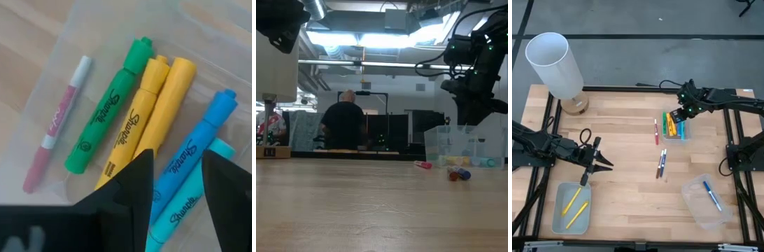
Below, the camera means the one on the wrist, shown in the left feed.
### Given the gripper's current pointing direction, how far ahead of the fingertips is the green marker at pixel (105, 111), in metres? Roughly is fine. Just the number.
0.08

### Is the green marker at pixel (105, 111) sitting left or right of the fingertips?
left

